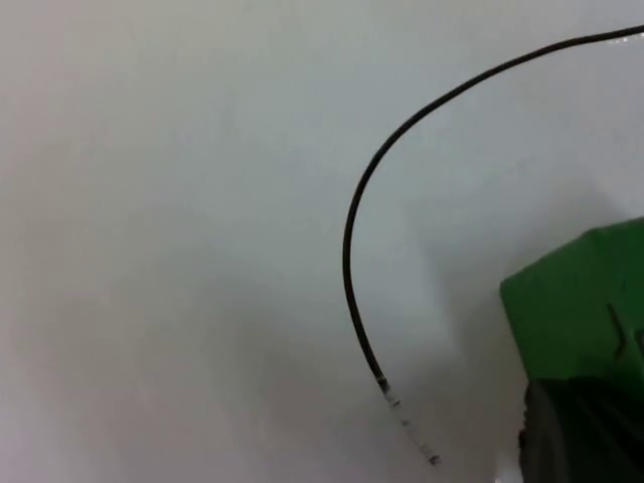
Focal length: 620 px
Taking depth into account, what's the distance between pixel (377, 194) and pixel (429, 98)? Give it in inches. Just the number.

1.4

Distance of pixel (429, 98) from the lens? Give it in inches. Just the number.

7.2

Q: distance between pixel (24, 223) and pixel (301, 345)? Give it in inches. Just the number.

3.1

